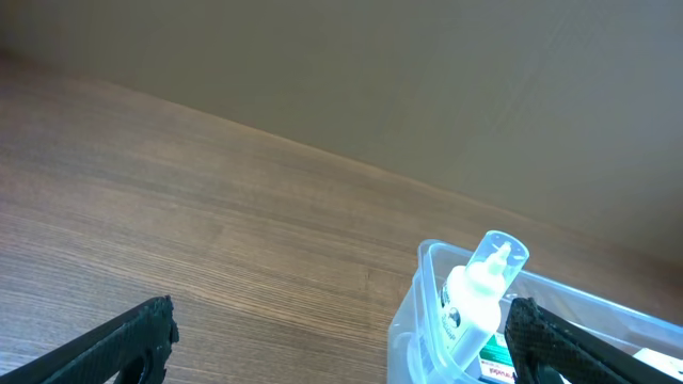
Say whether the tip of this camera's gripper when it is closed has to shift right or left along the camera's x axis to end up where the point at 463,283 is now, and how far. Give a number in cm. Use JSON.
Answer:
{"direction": "right", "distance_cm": 8.3}

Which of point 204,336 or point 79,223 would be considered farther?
point 79,223

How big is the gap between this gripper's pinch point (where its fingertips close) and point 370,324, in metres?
0.242

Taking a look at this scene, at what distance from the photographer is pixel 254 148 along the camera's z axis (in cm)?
53.6

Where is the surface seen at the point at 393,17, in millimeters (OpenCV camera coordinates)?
(72, -250, 493)

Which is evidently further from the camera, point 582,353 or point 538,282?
point 538,282

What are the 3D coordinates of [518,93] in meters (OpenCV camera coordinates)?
(0.274, -0.155, 0.537)

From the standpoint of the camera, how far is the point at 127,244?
0.307 meters

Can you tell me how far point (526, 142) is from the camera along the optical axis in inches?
22.77

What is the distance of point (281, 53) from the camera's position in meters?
0.528

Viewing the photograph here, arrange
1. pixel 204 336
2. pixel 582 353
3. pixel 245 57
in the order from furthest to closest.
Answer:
pixel 245 57 > pixel 204 336 > pixel 582 353

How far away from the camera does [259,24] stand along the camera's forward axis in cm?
50.7

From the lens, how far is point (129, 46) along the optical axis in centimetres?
53.5

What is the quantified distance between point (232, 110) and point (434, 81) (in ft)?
1.092

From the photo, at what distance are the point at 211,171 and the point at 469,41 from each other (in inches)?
16.02

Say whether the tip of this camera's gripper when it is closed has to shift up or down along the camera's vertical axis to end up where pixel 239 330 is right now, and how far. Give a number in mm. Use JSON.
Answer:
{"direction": "down", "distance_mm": 75}

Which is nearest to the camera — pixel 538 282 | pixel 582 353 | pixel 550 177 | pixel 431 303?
pixel 582 353

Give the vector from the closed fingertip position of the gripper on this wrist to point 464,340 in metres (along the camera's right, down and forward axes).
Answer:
(0.080, 0.062, 0.127)

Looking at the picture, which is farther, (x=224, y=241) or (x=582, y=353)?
(x=224, y=241)

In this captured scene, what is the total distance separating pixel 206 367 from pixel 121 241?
0.145 m

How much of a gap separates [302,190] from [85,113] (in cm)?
31.2

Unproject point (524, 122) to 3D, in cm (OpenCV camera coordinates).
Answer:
(29.6, -11.5, 56.0)

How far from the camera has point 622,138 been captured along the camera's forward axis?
1.849 feet

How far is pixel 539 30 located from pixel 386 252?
386 mm

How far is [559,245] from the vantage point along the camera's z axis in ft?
1.963

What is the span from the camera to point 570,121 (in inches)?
21.82
